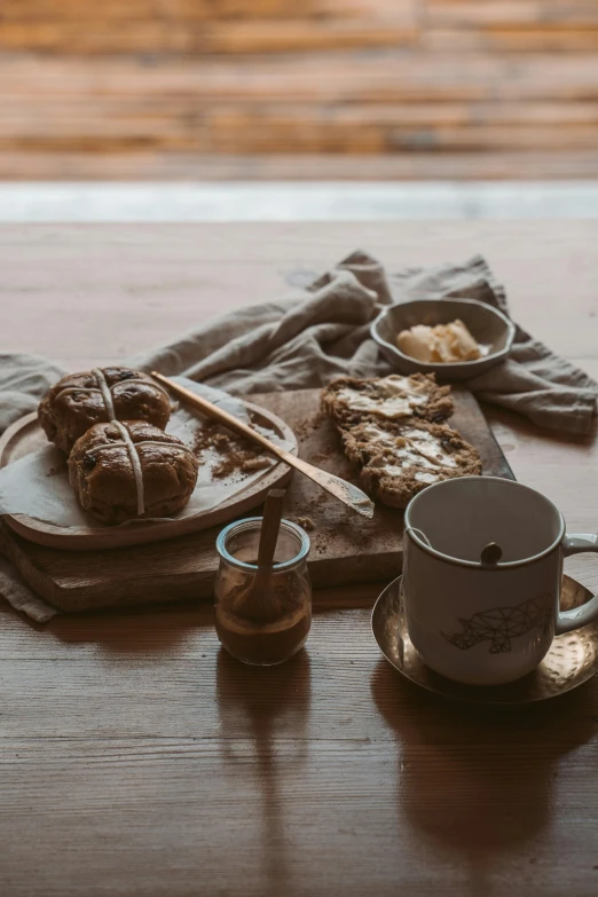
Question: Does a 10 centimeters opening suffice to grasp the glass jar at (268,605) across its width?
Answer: Yes.

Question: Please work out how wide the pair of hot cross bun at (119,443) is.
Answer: Around 8.7 centimeters.

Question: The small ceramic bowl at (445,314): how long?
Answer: Around 12.8 centimeters.

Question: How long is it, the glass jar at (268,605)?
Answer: Around 9.3 centimeters.

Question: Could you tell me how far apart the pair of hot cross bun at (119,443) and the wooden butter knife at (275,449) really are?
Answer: Around 13.4 centimeters.

